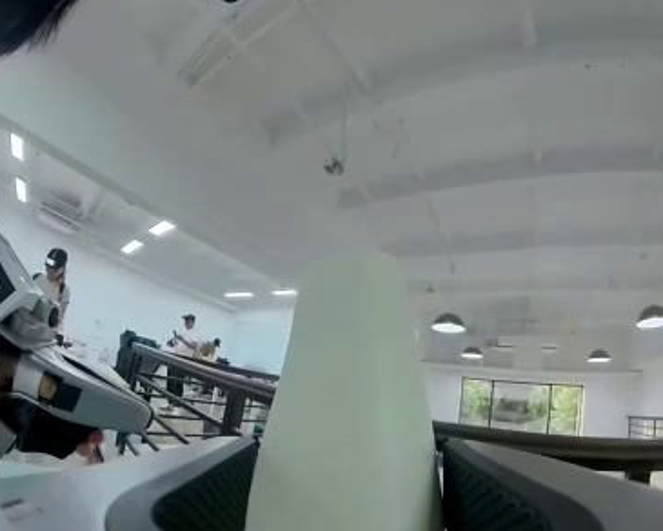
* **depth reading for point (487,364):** 17.8 feet
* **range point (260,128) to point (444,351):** 19.2 feet
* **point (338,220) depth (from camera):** 14.0 feet
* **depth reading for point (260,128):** 10.0 feet
